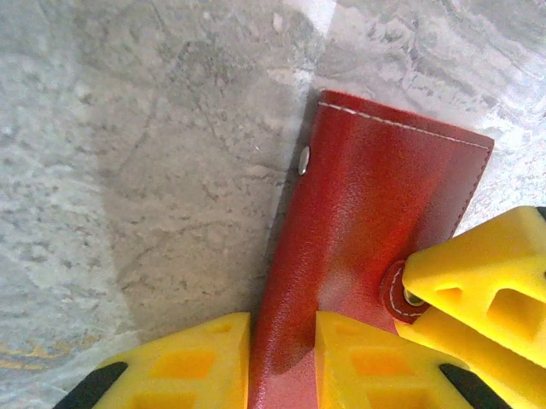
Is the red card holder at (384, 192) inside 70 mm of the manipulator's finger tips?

yes

